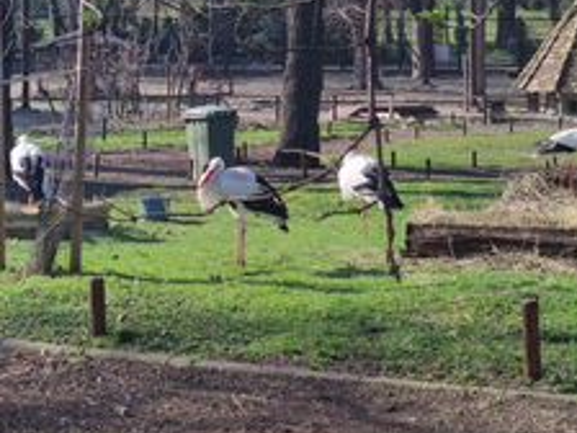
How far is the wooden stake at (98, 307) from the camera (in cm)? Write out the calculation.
Endpoints: (97, 276), (99, 338)
True span: about 32.8 cm
Span in the image = sqrt((99 - 97)^2 + (338 - 276)^2) = 62 px
Focal length: about 1650 px
Depth = focal length * true span / span in the image = 1650 * 32.8 / 62 = 872.9 cm
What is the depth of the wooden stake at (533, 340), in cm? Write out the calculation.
Endpoints: (531, 296), (534, 383)
True span: about 39.3 cm
Span in the image = sqrt((534 - 531)^2 + (383 - 296)^2) = 87 px
Depth = focal length * true span / span in the image = 1650 * 39.3 / 87 = 745.3 cm
